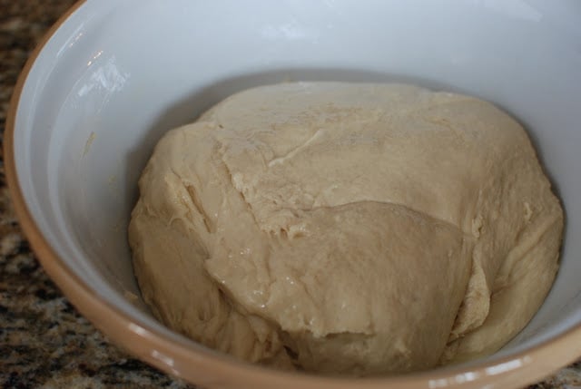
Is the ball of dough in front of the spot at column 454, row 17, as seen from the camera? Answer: Yes
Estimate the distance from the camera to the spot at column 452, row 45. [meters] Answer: 0.489 m
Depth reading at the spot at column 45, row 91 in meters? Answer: 0.388 m
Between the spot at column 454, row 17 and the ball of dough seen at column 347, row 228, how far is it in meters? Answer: 0.148 m
